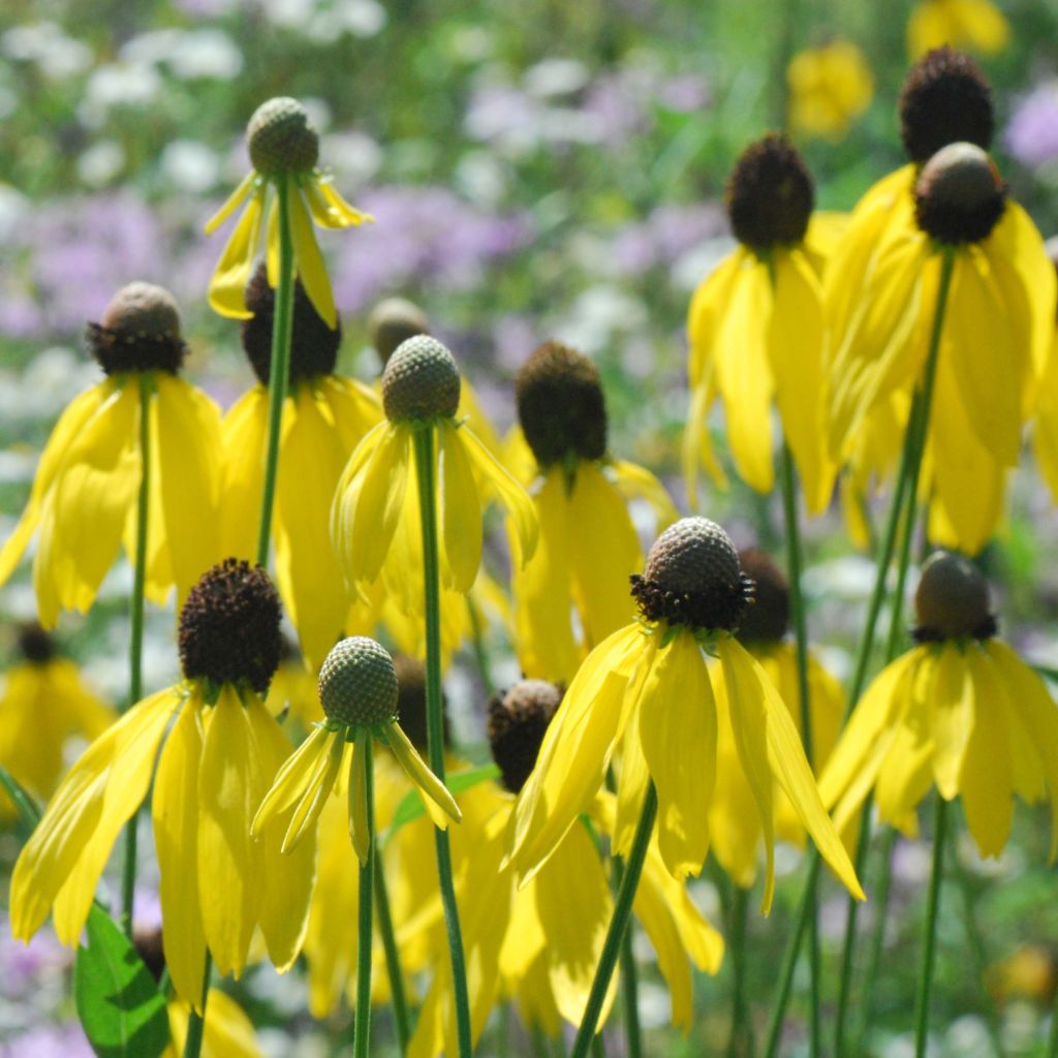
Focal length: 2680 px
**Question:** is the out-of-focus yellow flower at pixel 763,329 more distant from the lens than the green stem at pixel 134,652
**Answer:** yep

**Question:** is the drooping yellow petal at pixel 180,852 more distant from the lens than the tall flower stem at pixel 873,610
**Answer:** nope

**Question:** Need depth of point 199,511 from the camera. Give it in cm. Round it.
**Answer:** 43 centimetres

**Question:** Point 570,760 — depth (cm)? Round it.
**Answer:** 35 centimetres

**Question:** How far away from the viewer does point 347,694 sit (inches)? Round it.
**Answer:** 13 inches

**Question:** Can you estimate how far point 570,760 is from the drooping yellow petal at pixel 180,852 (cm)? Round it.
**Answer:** 6 centimetres

